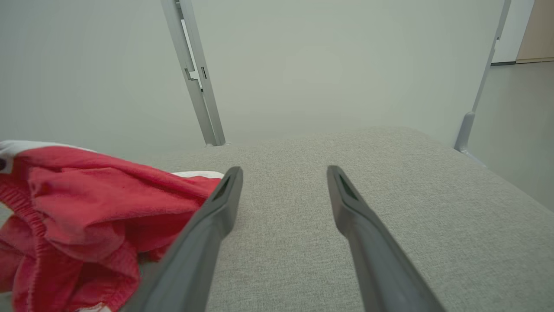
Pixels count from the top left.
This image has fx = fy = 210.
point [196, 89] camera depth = 696mm.
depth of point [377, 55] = 677mm.
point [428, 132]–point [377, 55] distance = 387mm.
